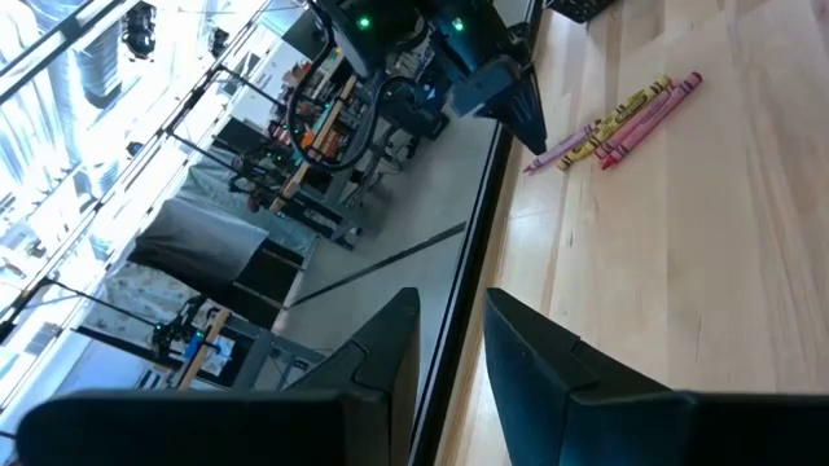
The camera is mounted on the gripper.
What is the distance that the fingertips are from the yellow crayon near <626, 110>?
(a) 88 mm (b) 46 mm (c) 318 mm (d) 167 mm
c
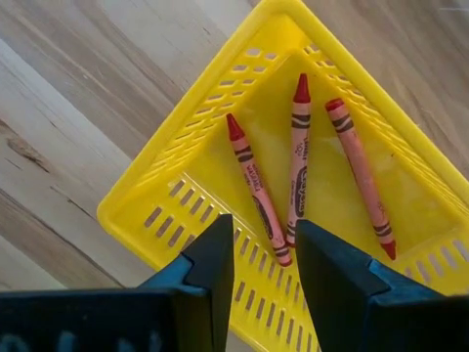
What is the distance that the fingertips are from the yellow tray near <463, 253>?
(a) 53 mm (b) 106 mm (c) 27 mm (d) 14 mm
b
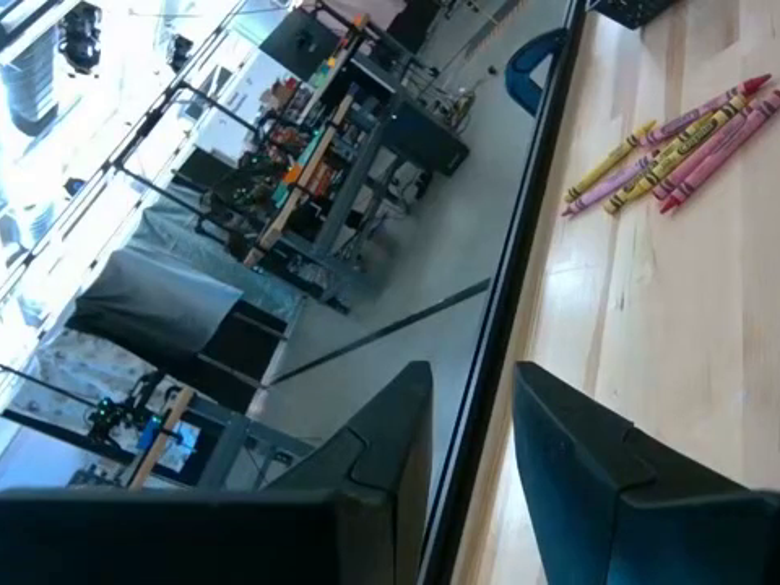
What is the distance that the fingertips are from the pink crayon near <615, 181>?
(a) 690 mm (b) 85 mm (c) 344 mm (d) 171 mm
c
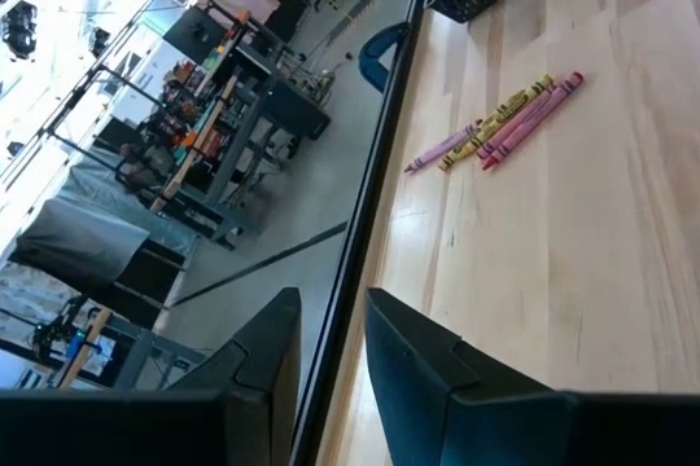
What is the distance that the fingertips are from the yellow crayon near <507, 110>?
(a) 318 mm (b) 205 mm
a
